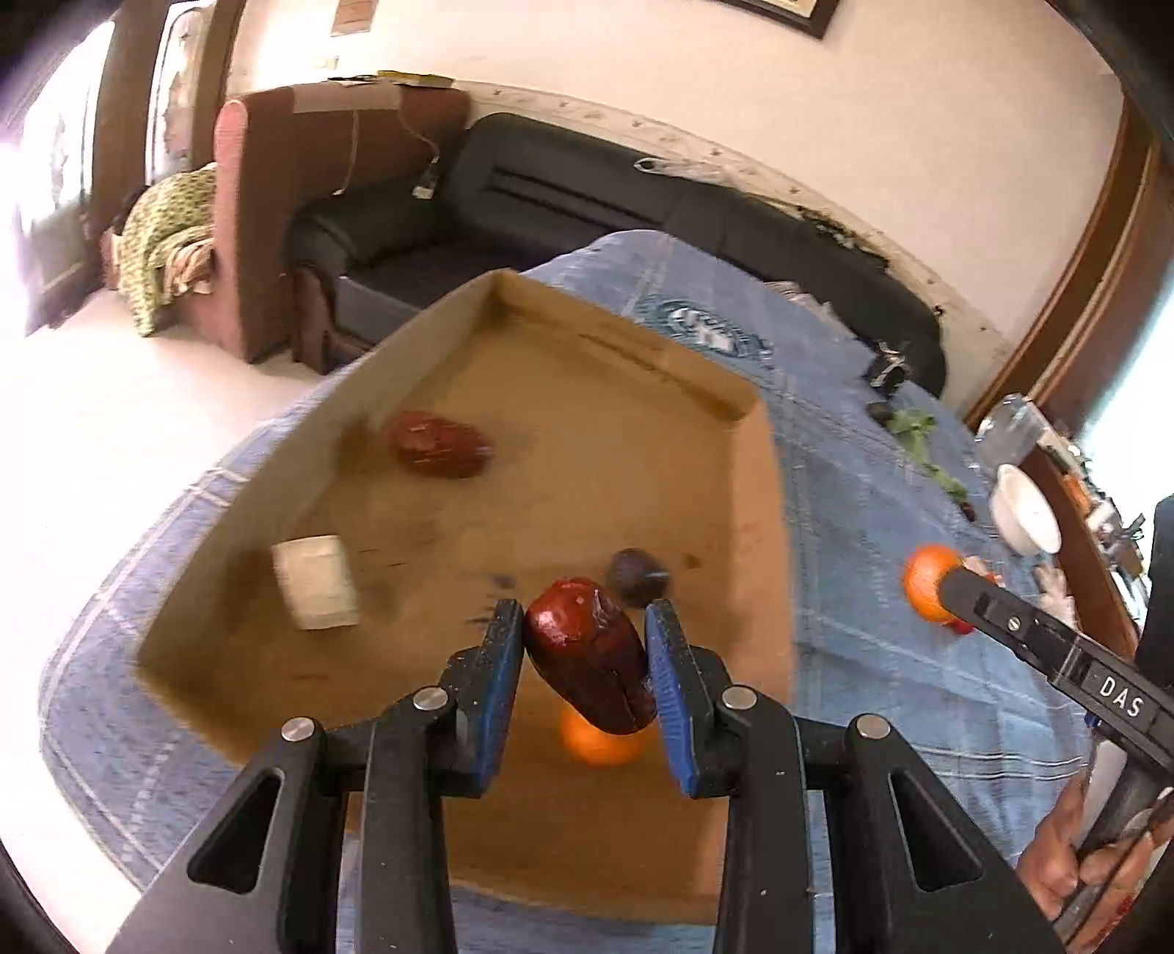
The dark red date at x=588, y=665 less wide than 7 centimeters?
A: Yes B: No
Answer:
A
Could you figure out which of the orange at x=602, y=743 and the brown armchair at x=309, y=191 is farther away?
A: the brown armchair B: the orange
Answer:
A
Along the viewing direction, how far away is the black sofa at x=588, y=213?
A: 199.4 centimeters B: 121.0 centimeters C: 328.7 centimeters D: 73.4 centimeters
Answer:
B
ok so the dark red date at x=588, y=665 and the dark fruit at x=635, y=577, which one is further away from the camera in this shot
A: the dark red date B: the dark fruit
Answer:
B
